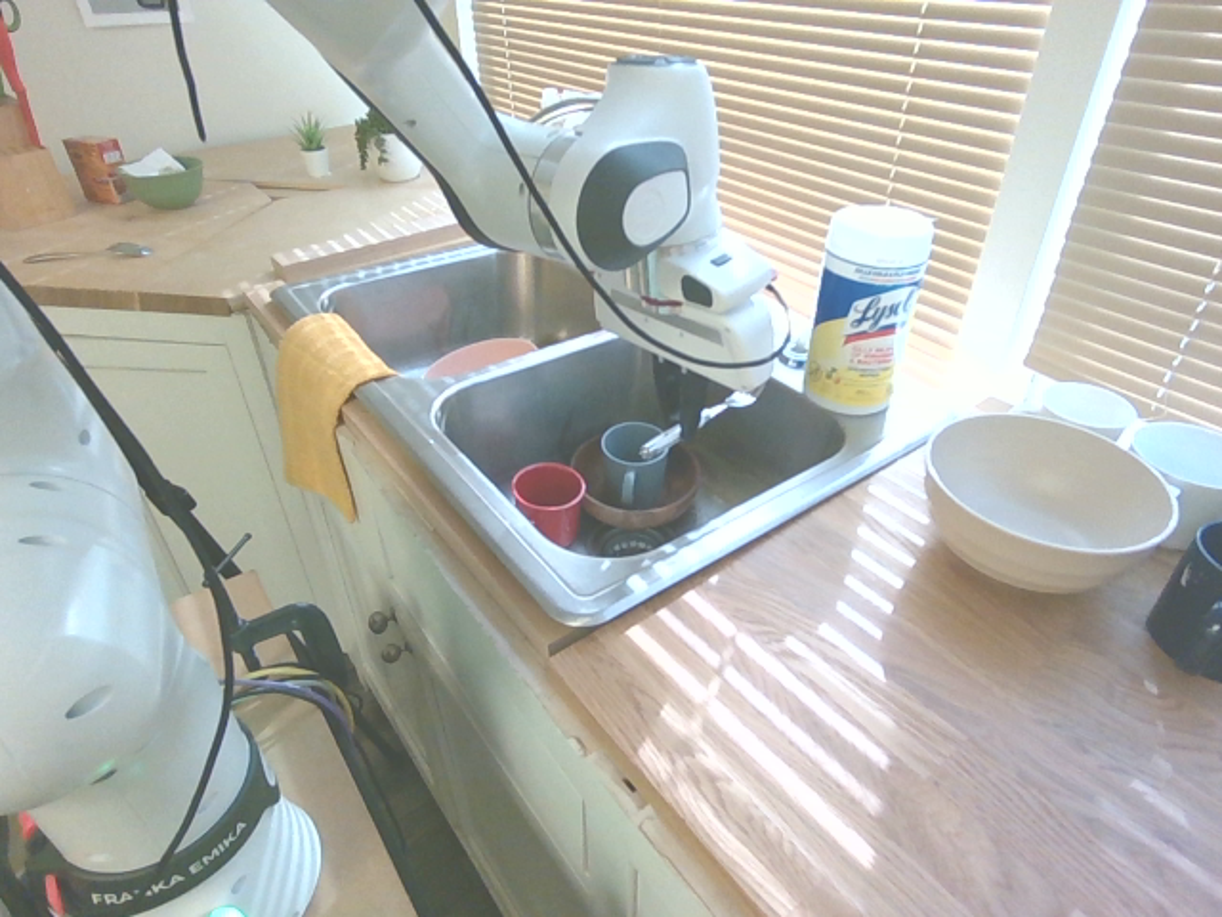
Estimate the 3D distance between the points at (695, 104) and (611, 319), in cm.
23.4
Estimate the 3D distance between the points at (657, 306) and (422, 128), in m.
0.235
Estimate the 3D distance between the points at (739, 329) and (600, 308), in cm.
18.5
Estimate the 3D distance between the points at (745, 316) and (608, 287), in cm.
16.2
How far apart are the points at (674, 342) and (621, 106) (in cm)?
21.4
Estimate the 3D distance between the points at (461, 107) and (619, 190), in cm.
13.1
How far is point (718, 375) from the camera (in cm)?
64.6
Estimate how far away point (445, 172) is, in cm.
54.3
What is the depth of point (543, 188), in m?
0.510
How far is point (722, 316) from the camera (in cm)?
59.5
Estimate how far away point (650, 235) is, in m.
0.525
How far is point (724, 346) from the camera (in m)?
0.622
